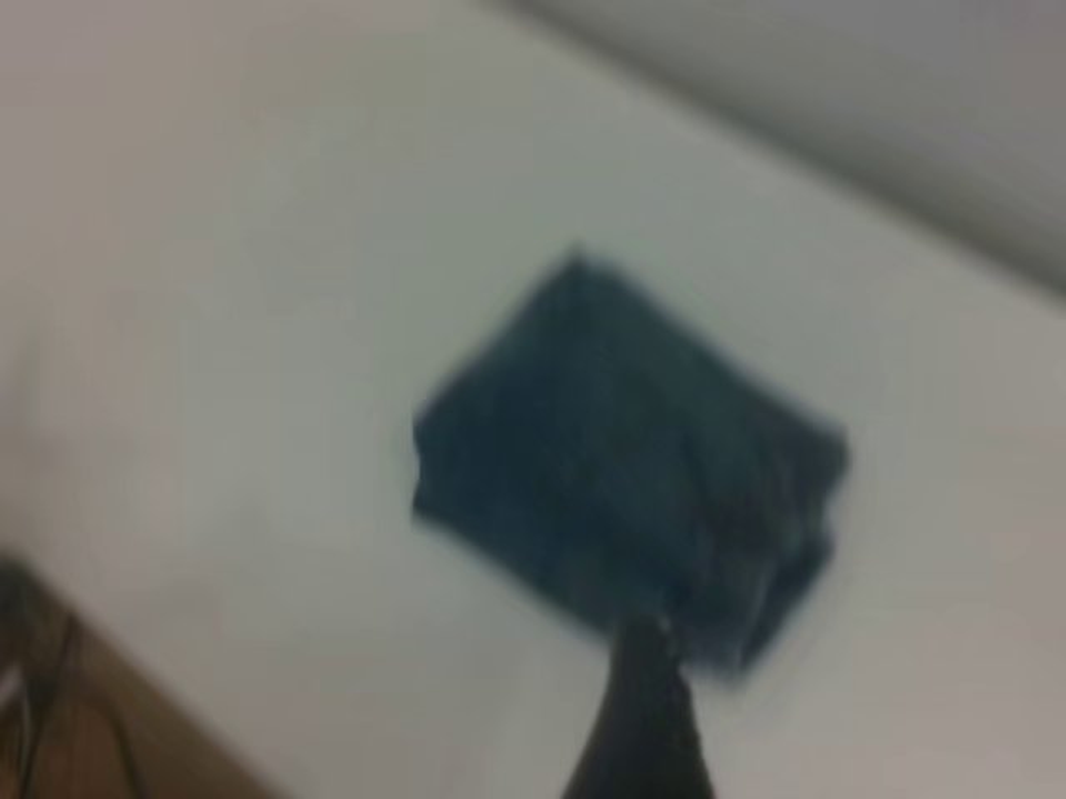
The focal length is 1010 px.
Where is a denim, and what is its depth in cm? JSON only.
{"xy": [608, 458], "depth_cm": 65.4}
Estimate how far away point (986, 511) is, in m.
0.631
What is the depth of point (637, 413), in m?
0.665
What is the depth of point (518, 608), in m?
0.627
